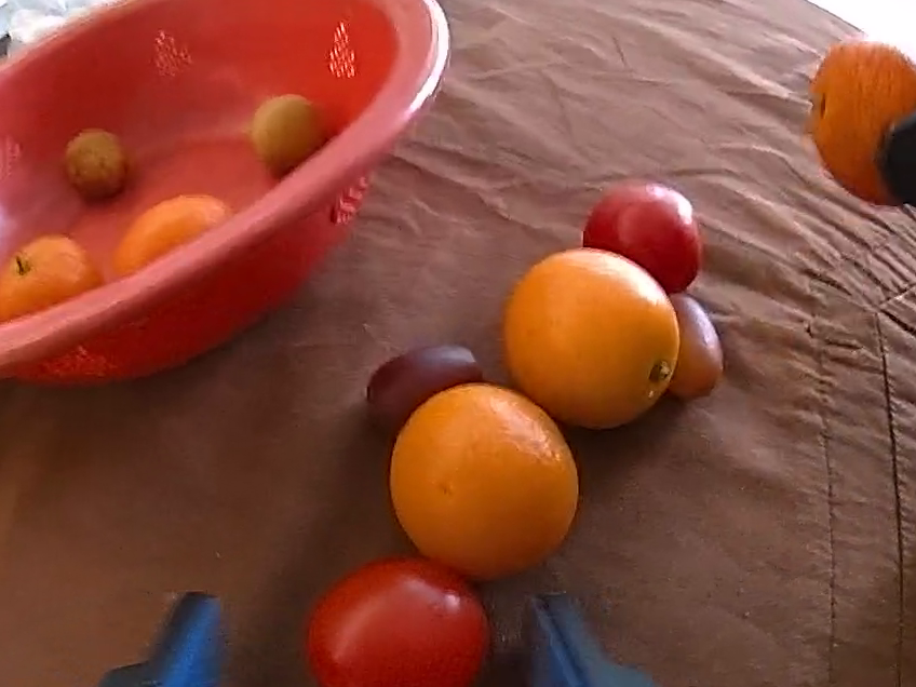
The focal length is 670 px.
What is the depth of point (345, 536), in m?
0.142
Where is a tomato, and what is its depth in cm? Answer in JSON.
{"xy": [402, 632], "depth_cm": 10.5}
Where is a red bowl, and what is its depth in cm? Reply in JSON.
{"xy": [174, 66], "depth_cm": 22.5}
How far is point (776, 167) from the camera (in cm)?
18.0
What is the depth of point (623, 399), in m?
0.125
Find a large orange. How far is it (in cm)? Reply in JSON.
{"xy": [486, 481], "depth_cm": 11.3}
